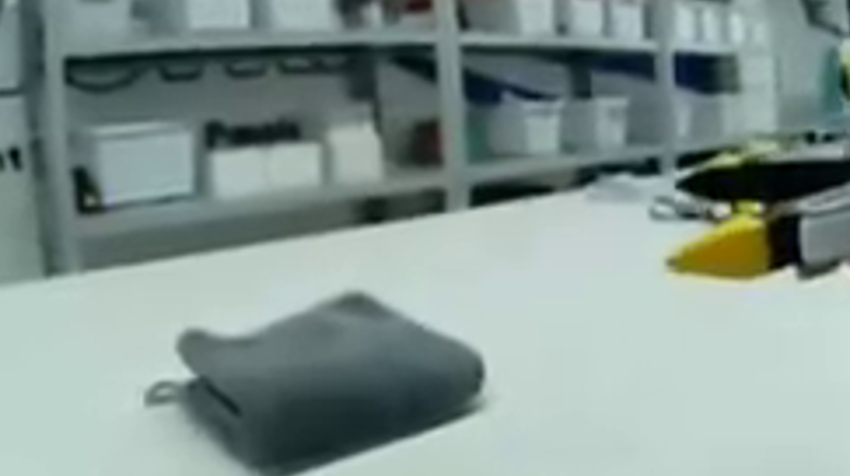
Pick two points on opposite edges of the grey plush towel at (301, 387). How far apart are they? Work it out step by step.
True size ≈ 21.3 cm
Edges: (194, 412), (467, 350)
Size in pixels = √((467 − 194)² + (412 − 350)²) = 280 px
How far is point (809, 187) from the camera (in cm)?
36.4
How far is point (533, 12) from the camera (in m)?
3.126
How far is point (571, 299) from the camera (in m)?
0.799
